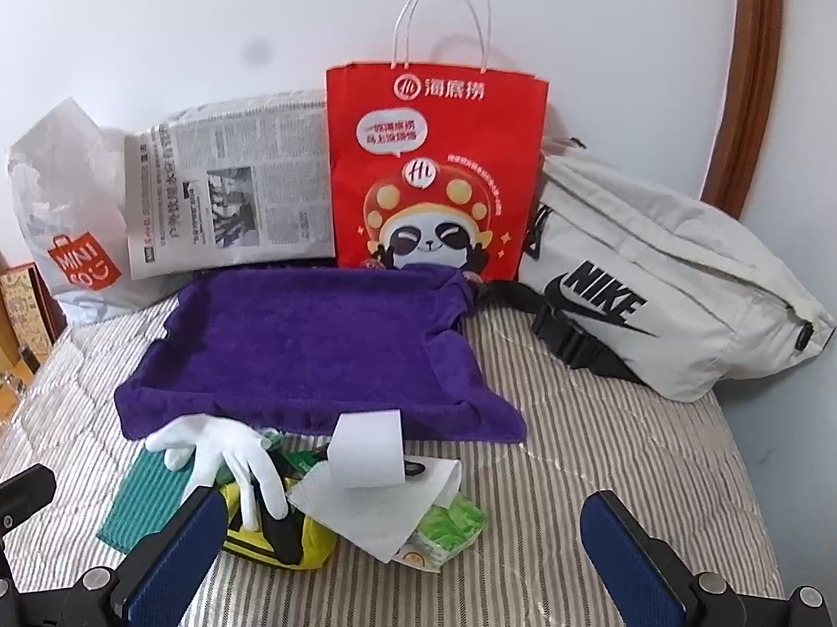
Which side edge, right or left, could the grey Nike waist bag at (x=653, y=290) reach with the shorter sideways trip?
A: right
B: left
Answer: A: right
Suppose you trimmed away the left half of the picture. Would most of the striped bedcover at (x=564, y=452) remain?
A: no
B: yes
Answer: B: yes
